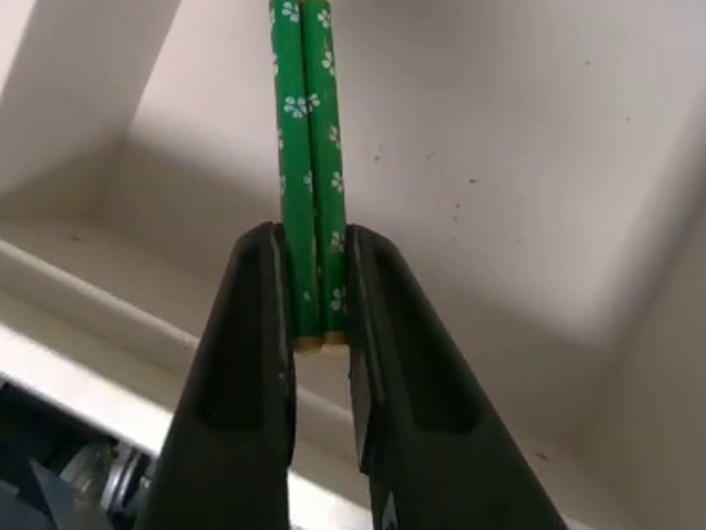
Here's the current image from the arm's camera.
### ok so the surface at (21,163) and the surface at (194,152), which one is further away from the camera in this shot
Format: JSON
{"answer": "surface at (194,152)"}

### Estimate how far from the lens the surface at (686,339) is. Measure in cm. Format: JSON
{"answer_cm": 30}

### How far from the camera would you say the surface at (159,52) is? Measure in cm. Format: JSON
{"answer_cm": 36}

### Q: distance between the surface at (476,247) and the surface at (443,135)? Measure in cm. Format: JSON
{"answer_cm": 7}

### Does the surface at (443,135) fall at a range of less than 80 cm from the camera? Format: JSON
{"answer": true}

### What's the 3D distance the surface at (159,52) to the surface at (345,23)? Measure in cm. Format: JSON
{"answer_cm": 11}

